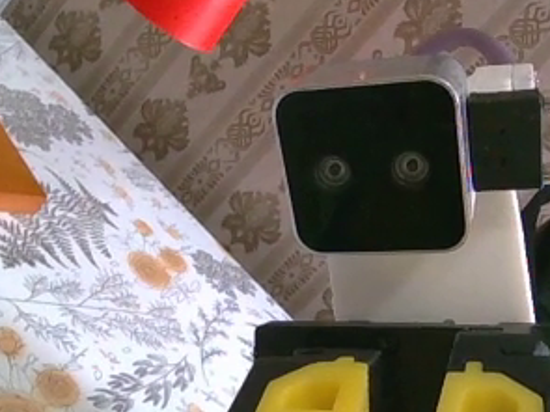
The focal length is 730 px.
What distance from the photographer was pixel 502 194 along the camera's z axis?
6.44 inches

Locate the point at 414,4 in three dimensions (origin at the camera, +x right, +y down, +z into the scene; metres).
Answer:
(0.137, -0.197, 0.697)

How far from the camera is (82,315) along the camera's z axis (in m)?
0.503

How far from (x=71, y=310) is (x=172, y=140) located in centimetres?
33.3

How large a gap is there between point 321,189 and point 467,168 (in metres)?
0.034

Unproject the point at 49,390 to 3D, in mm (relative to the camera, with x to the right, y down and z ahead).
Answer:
(-129, 106, 430)

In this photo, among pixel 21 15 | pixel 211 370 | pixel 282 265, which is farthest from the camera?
pixel 21 15

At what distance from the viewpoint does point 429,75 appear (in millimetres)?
154

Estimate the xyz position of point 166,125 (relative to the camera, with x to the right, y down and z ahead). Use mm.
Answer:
(-116, -87, 799)

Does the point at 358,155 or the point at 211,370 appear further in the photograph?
the point at 211,370

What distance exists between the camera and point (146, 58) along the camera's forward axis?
799 mm

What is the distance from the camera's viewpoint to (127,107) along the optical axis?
813 mm

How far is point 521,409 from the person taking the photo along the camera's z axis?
0.129 m

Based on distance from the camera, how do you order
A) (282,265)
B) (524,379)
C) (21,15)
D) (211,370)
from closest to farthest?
(524,379) < (211,370) < (282,265) < (21,15)

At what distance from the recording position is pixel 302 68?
74.1 cm

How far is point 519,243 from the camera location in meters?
0.168

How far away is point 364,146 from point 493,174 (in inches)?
1.17

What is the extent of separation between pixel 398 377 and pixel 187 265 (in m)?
0.495

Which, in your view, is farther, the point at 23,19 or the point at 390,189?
the point at 23,19

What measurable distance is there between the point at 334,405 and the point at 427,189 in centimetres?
5.3

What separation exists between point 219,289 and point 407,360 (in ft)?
1.636

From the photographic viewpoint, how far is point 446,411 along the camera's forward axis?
13.2 centimetres

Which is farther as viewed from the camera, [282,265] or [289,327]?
[282,265]
